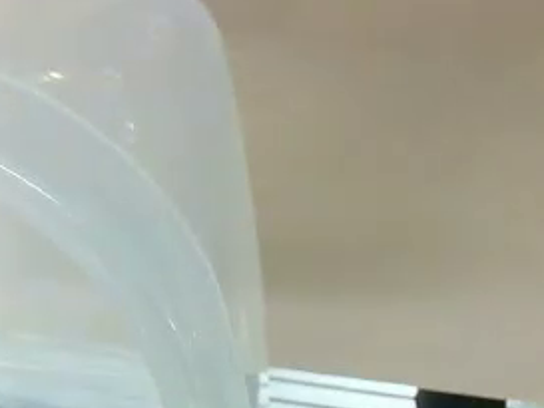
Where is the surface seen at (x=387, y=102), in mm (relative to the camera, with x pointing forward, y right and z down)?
(305, 49, -44)

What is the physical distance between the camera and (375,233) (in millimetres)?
345

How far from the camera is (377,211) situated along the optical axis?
13.30 inches

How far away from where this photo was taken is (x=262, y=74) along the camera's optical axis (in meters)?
0.309

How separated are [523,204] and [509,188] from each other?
11 millimetres

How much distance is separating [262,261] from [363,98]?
10.7cm

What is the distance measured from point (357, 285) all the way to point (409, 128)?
0.094 m

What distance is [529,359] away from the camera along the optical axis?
14.49 inches

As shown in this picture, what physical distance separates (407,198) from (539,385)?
14.2 cm

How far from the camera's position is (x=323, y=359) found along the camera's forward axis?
15.77 inches

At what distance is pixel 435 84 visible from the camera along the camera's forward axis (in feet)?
0.967

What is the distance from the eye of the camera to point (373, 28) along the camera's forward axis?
0.287m

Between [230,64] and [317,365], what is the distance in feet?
0.605

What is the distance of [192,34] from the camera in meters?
0.300

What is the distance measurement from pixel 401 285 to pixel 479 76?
0.391 ft

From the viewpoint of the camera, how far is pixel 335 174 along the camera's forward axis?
33.0 cm

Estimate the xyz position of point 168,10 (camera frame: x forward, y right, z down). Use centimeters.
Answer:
(29.6, -4.2, -8.2)

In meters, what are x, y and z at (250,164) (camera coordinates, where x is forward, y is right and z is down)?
(0.336, -0.010, -0.019)
